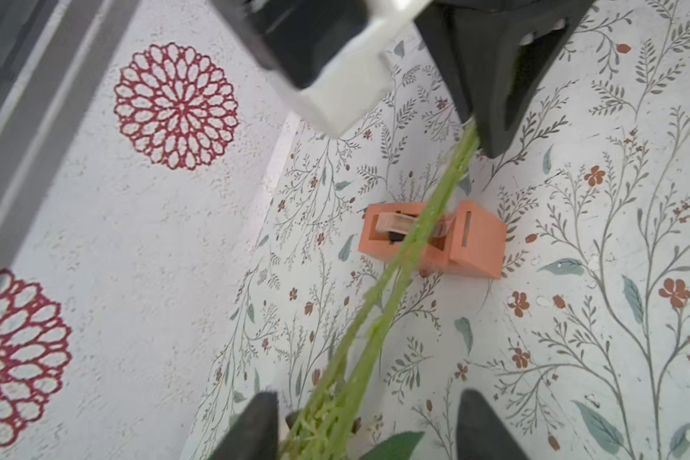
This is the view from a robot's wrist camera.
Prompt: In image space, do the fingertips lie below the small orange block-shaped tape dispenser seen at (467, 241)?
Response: Yes.

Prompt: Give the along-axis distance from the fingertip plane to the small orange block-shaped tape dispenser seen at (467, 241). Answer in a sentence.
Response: Looking down the gripper's axis, the fingertips are behind the small orange block-shaped tape dispenser seen at (467, 241) by 180mm.

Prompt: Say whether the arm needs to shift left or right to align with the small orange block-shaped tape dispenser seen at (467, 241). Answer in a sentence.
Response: The small orange block-shaped tape dispenser seen at (467, 241) is positioned to the gripper's right.

